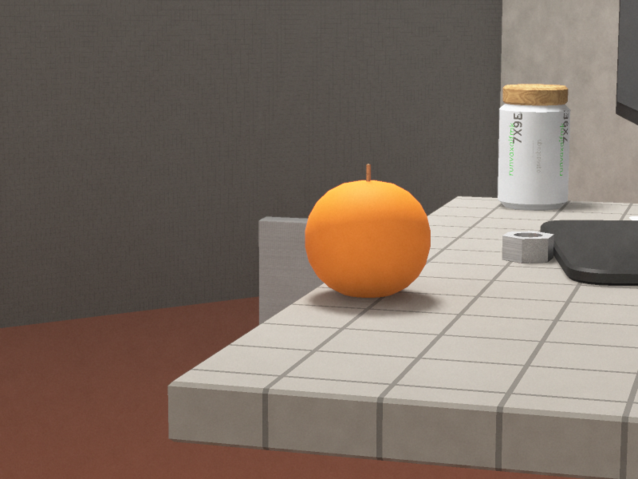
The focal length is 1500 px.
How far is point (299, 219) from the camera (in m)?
4.11
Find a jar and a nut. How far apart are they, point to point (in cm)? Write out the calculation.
Jar: pixel (533, 147), depth ≈ 126.9 cm
Nut: pixel (527, 247), depth ≈ 102.7 cm
Offset in the image plane ≈ 9.2 cm
Depth offset = 126.9 - 102.7 = 24.2 cm
Total distance = sqrt(offset in the image plane^2 + depth offset^2) = sqrt(9.2^2 + 24.2^2) = 25.9 cm
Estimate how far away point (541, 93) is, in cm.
126.4
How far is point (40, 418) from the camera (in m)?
3.40
